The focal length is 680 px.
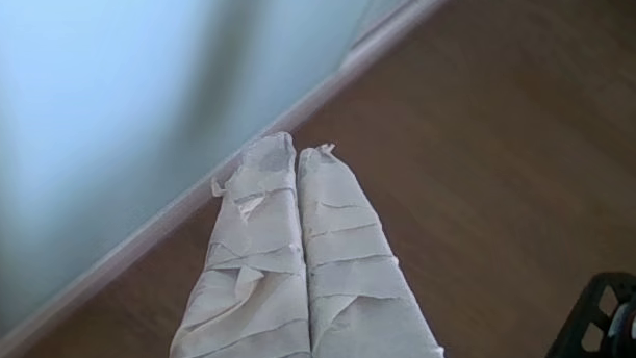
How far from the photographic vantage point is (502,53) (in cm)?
175.5

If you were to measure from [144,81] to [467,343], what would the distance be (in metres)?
0.834

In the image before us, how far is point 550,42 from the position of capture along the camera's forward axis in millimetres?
1829

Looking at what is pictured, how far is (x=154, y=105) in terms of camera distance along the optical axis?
789mm

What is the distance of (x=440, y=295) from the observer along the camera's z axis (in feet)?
4.362

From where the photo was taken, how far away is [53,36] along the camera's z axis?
53.8cm

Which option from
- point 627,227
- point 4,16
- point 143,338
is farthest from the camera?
point 627,227

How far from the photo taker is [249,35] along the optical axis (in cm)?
87.5

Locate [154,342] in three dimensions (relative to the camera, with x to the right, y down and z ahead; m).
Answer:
(-0.261, 0.263, 1.058)

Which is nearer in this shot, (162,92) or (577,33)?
(162,92)

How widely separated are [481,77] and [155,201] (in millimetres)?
953

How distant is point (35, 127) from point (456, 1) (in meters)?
1.400

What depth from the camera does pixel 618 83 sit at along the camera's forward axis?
1825 millimetres

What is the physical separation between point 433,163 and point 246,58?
677mm

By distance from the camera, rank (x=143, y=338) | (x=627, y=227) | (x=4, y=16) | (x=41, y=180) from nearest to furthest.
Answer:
1. (x=4, y=16)
2. (x=41, y=180)
3. (x=143, y=338)
4. (x=627, y=227)

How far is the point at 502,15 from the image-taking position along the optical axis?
1832 millimetres

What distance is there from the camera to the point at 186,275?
1.153 meters

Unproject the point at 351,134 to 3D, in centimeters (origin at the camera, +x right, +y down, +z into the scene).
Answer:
(6.7, -9.1, 147.4)

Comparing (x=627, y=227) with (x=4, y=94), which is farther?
(x=627, y=227)

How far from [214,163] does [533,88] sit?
0.911m

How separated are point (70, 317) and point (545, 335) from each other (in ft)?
2.896

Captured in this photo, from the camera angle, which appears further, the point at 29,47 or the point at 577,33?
the point at 577,33

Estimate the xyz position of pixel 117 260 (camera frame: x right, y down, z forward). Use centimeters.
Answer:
(-32.4, 13.3, 106.5)
